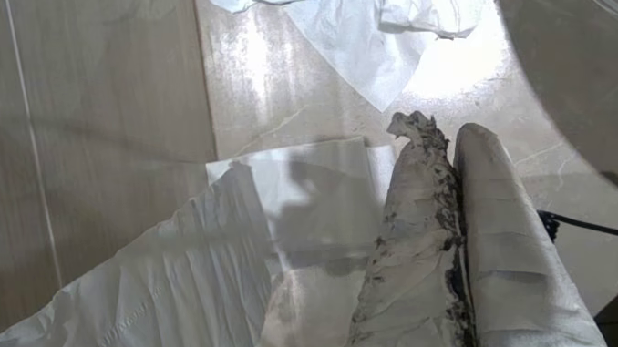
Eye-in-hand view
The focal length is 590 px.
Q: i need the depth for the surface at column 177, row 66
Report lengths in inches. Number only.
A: 21.4
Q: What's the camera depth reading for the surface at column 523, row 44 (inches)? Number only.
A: 22.1
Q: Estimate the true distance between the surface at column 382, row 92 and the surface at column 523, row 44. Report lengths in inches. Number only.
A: 5.8
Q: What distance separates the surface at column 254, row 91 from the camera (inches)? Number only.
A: 23.7
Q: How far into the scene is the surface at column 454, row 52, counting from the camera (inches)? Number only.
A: 22.5
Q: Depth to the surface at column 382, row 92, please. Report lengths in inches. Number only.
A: 23.0
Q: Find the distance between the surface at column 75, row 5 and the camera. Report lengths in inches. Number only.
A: 15.4
